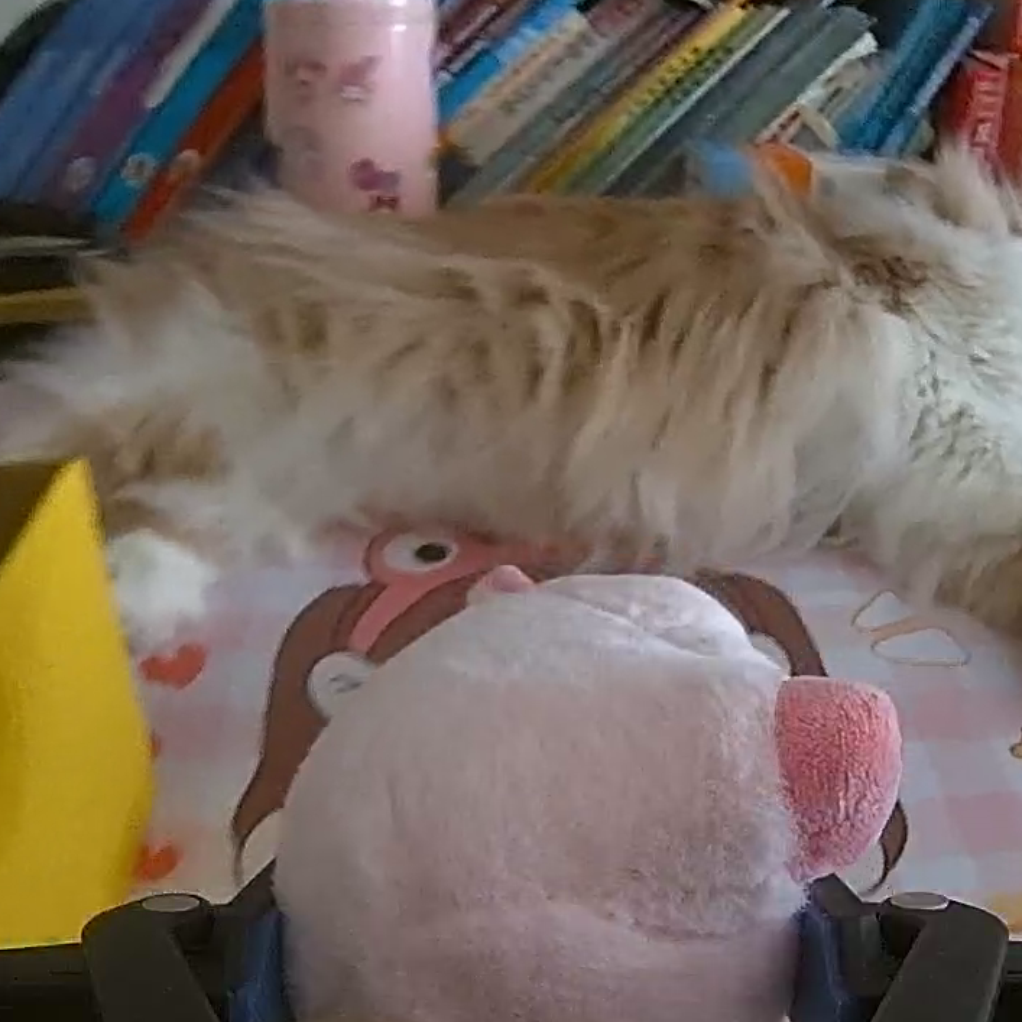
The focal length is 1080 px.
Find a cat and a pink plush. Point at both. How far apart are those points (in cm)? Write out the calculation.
Cat: at (619, 376), depth ≈ 39.0 cm
Pink plush: at (561, 824), depth ≈ 10.9 cm
Gap in the image plane ≈ 10.4 cm
Depth gap = 39.0 − 10.9 = 28.1 cm
Straight-line distance = √(gap in the image plane² + depth gap²) = √(10.4² + 28.1²) = 30.0 cm
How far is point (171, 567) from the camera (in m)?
0.385
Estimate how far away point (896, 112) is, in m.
0.574
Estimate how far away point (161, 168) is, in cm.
57.9
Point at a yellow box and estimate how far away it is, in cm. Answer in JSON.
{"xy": [12, 694], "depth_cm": 21.6}
